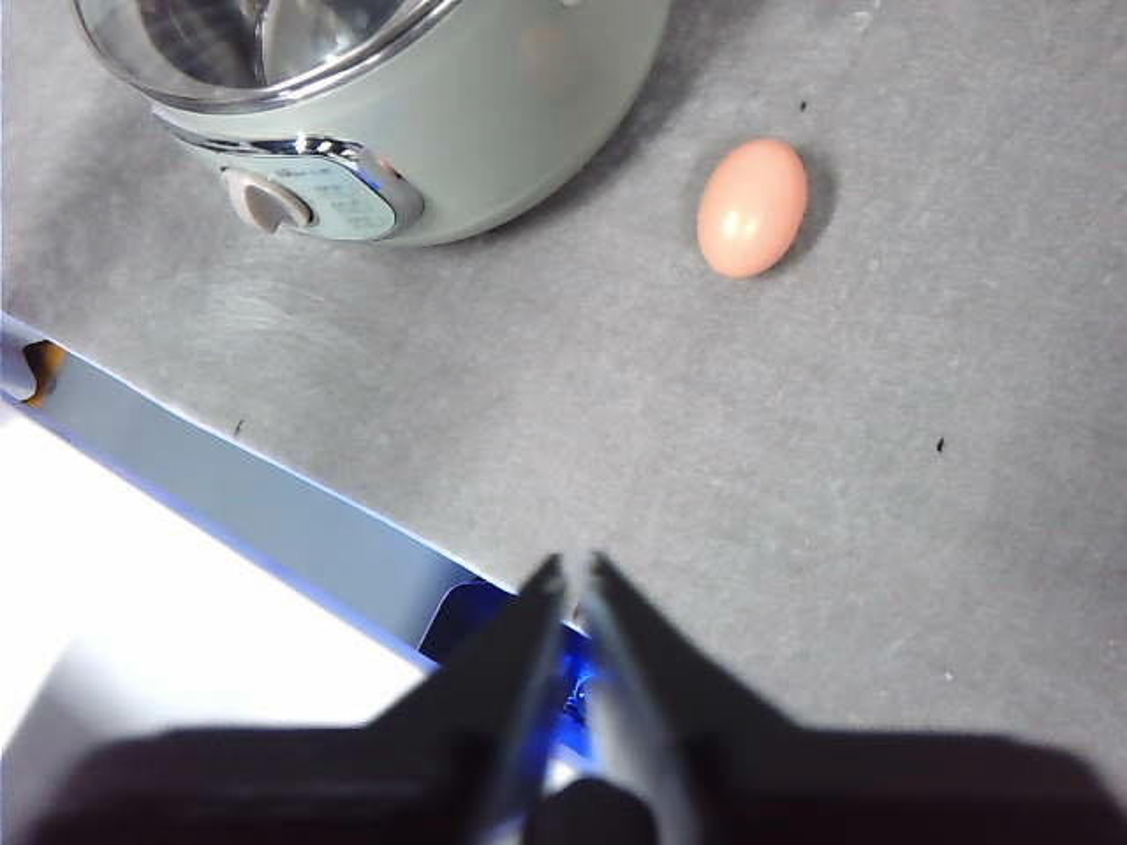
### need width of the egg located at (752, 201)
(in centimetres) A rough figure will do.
About 4 centimetres.

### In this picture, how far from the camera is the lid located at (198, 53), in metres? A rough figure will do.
Somewhere near 0.37 metres.

